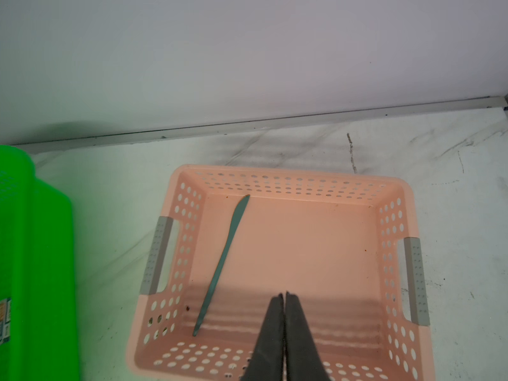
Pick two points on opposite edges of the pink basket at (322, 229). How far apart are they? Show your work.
Actual size ~ 29.5 cm
Opposite edges: (145, 272), (423, 274)
Size in the image = sqrt((423 - 145)**2 + (274 - 272)**2) = 278 px
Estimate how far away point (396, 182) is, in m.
0.254
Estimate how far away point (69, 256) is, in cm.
30.0
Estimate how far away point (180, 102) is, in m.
0.352
